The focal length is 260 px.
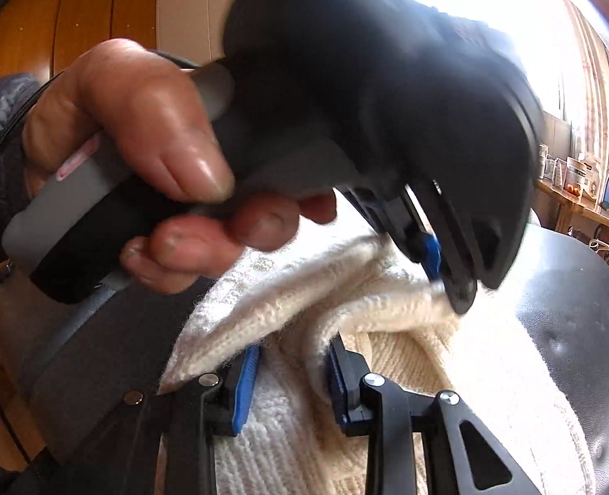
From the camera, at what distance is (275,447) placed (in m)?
0.078

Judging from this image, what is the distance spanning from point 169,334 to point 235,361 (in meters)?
0.147

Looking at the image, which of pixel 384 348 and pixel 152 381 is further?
pixel 152 381

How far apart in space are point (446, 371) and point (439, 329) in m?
0.025

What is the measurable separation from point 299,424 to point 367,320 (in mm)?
56

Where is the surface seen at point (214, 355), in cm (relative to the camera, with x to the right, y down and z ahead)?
(-3.5, 4.2, 8.8)

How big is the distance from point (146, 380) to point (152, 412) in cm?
13.2

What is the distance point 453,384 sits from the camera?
9.7cm

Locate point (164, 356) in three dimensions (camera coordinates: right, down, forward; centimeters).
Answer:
(-11.8, 9.1, 17.7)

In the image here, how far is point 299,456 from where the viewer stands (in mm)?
76

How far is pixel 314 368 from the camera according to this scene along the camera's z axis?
9.8 centimetres

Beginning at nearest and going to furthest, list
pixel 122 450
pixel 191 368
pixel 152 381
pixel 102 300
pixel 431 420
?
pixel 122 450 < pixel 431 420 < pixel 191 368 < pixel 152 381 < pixel 102 300

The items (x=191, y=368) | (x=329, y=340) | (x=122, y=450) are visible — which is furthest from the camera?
(x=329, y=340)

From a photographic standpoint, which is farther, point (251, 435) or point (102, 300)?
point (102, 300)

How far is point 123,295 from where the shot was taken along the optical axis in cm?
24.5

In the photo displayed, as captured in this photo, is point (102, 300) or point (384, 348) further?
point (102, 300)

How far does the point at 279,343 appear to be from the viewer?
116mm

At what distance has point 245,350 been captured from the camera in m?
0.098

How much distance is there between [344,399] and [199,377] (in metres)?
0.051

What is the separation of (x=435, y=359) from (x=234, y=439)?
0.334 feet

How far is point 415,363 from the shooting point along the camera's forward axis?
0.111m

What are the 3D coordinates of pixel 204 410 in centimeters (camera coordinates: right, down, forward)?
(-3.1, 5.1, 6.4)

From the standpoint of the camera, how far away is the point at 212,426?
0.203 feet
